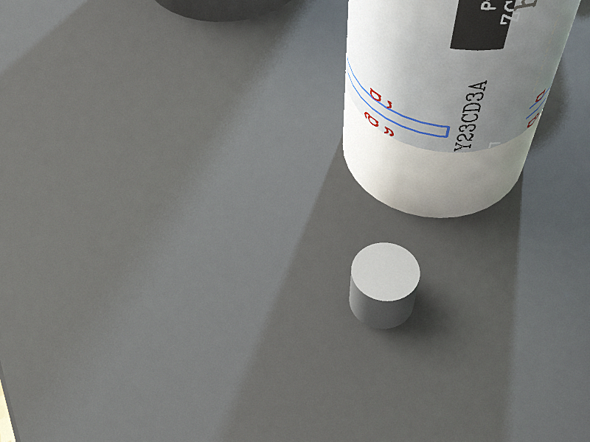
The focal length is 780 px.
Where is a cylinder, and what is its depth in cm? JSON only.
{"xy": [383, 285], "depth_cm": 26.8}
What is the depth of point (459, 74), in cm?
24.5
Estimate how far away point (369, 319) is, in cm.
27.8
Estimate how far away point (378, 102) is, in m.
0.273
